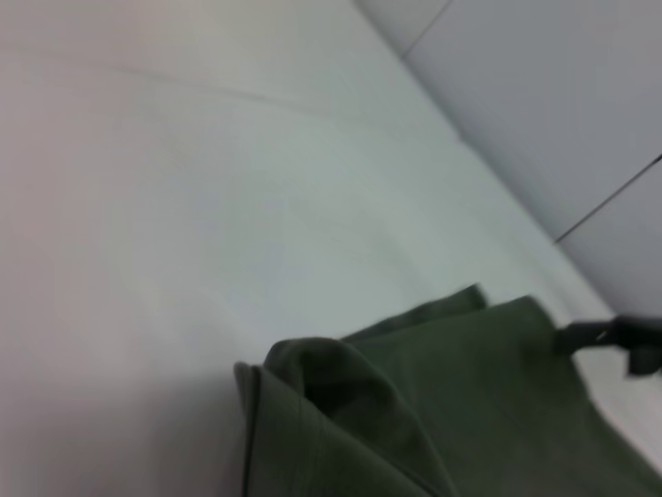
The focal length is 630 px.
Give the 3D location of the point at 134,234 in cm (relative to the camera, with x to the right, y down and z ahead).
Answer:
(-10.4, -1.0, 34.9)

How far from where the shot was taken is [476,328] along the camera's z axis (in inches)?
19.79

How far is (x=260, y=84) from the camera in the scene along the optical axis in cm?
59.6

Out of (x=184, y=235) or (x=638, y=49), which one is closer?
(x=184, y=235)

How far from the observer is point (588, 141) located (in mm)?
885

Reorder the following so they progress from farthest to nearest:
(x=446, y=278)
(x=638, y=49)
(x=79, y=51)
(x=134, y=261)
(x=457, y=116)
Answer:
(x=457, y=116) → (x=638, y=49) → (x=446, y=278) → (x=79, y=51) → (x=134, y=261)

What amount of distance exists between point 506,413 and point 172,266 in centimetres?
26.1

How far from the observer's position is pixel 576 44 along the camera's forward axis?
88.3 cm

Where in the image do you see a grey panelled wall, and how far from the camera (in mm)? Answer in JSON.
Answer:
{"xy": [559, 93], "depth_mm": 901}

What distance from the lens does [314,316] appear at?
0.407 metres

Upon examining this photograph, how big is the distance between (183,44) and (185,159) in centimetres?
16.7

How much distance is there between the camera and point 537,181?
36.51 inches

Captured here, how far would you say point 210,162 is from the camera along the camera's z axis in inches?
17.69

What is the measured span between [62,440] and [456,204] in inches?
22.05

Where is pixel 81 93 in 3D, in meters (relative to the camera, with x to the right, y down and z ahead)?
(-0.155, -0.102, 0.405)

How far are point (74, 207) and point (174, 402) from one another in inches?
4.68

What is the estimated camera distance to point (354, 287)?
461 millimetres

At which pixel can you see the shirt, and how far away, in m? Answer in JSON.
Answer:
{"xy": [414, 414], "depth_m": 0.374}

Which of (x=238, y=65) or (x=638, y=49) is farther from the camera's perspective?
(x=638, y=49)
